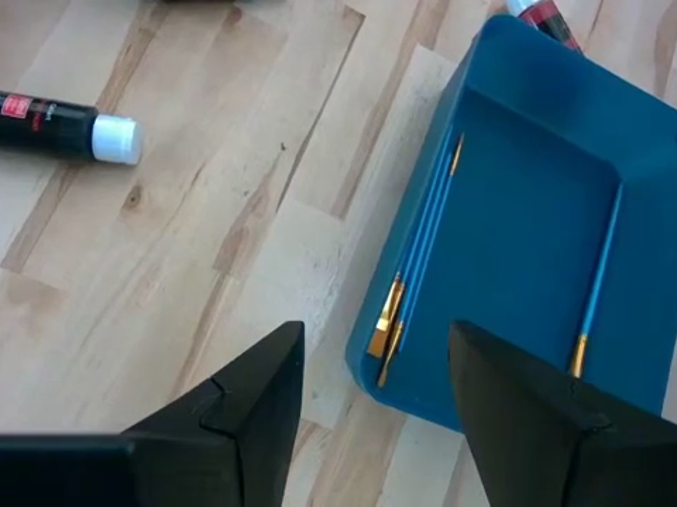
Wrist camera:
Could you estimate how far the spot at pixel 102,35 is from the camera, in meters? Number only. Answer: 0.295
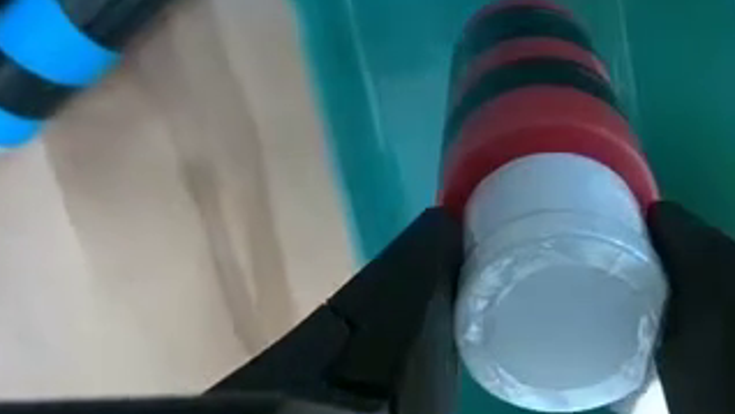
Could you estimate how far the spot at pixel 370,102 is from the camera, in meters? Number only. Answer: 0.227
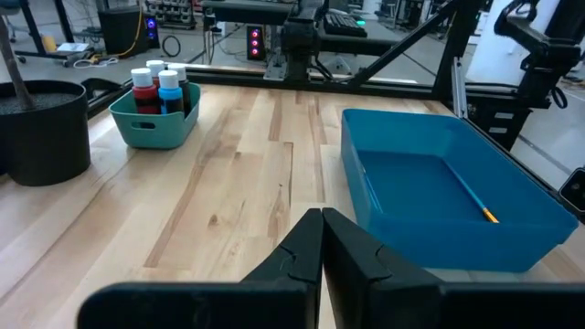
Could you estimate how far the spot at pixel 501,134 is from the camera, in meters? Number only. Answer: 0.770
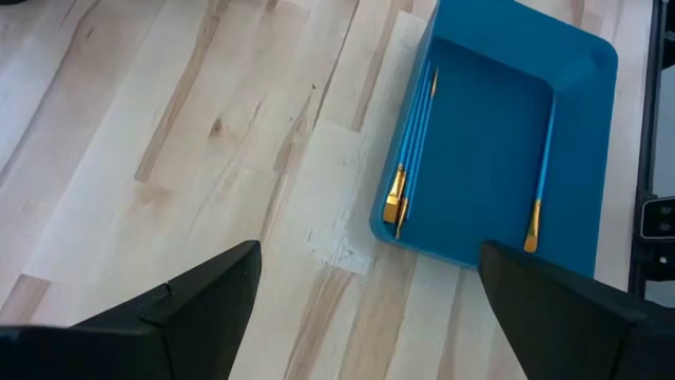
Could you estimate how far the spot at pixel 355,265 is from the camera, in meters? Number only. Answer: 0.310
